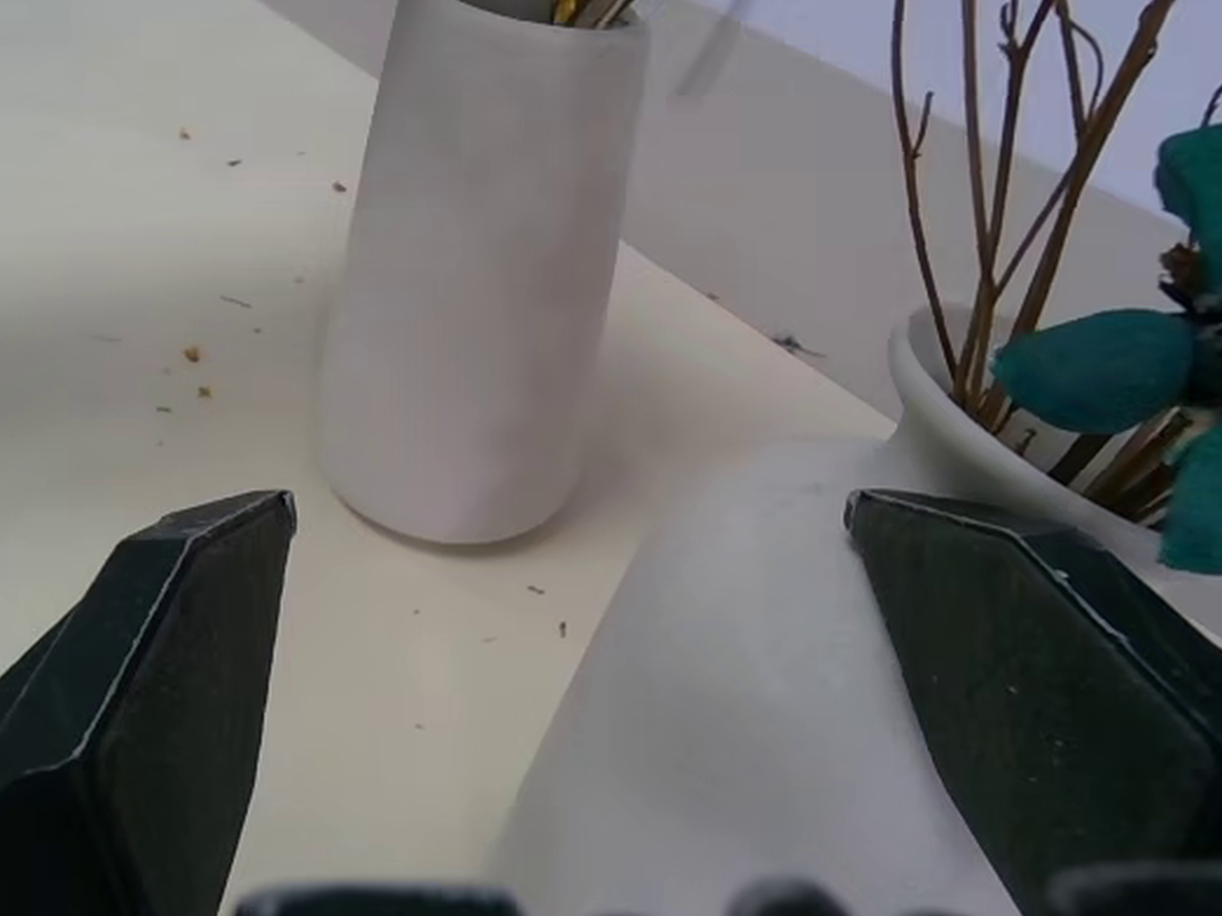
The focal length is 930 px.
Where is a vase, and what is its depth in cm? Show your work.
Pixel: (473, 302)
Edges: (350, 231), (610, 277)
Apparent size = √((610 − 350)² + (277 − 231)²) = 264 px
Real size ≈ 6.7 cm
Depth = focal length × real size / apparent size = 930 × 6.7 / 264 = 23.6 cm
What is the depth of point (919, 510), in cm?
9.2
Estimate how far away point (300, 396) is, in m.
0.307
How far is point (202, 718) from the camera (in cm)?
7.2
